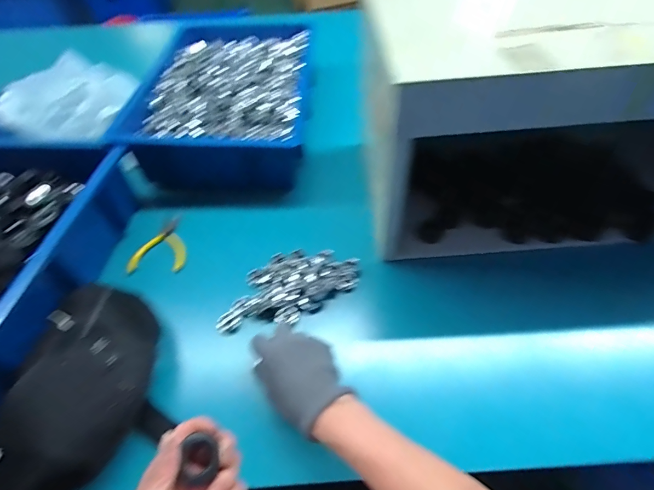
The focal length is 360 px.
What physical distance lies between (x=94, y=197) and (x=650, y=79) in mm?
645

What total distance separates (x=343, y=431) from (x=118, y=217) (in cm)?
46.2

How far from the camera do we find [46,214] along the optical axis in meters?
0.512

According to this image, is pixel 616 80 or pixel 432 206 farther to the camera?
pixel 432 206

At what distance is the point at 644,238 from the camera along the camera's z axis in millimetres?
535

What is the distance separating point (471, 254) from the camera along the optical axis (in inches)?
21.91

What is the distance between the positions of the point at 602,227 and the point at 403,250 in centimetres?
29.2

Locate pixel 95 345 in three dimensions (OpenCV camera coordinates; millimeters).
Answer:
(-256, 112, 399)

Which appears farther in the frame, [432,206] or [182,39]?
[182,39]

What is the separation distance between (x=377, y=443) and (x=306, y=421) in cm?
6.8

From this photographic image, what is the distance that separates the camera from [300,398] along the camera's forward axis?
0.350 m

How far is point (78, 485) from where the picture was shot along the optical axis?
0.359 m

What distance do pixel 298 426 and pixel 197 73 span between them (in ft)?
2.187

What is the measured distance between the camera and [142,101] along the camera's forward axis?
65.1 centimetres

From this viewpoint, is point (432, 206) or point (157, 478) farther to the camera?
point (432, 206)

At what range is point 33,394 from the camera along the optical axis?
0.358 meters

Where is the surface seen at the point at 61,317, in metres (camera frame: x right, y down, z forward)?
(-0.299, 0.081, 0.405)

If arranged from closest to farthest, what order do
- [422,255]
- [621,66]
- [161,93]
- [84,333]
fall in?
1. [621,66]
2. [84,333]
3. [422,255]
4. [161,93]

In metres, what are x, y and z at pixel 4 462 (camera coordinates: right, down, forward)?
(-0.290, 0.196, 0.325)

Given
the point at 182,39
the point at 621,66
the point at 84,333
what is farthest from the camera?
the point at 182,39

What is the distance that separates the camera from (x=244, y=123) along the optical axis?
65.6 centimetres

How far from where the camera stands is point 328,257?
53.3 cm

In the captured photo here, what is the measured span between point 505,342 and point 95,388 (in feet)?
1.669
